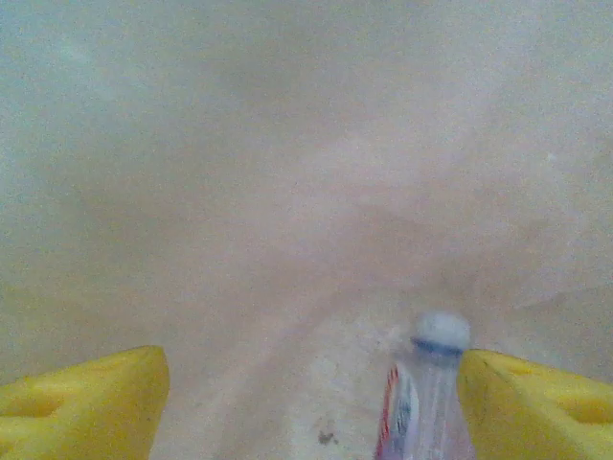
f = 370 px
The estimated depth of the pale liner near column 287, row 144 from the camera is 31 centimeters.
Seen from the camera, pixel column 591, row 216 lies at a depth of 25 centimeters.
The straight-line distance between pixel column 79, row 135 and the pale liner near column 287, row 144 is 20 centimeters.
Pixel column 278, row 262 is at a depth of 29 centimeters.
